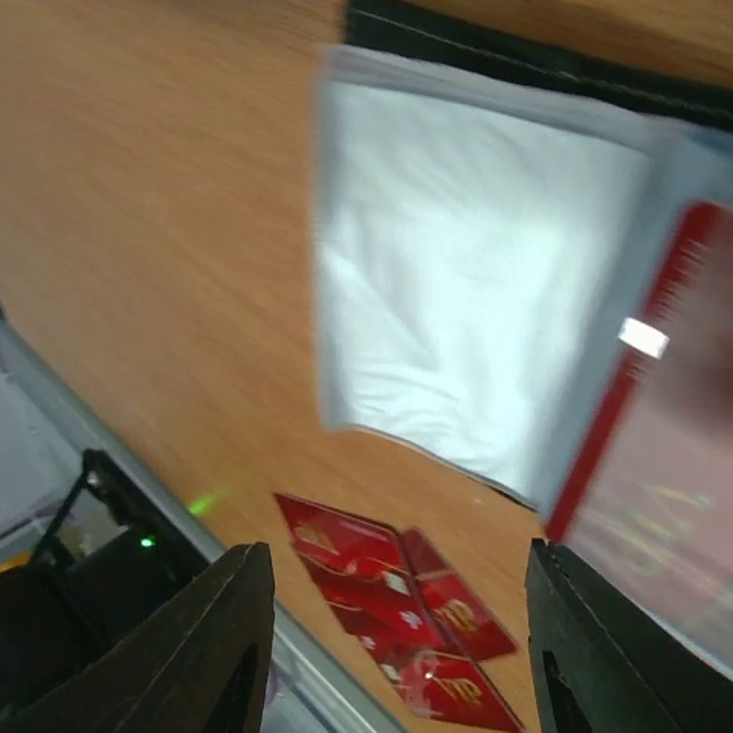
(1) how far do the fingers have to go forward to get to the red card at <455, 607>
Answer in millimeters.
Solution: ~83 millimeters
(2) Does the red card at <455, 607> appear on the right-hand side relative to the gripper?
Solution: yes
